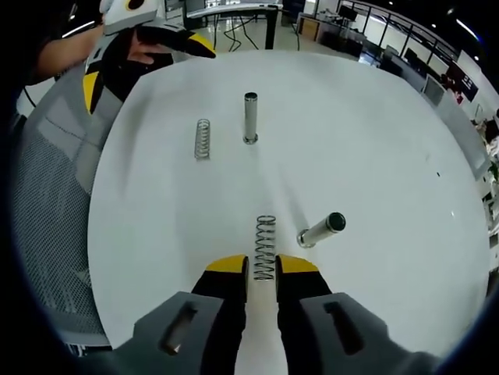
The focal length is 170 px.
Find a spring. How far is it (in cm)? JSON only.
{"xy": [263, 269], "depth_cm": 11.7}
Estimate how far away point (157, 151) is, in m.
0.173
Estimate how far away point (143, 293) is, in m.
0.099
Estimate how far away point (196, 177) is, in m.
0.156
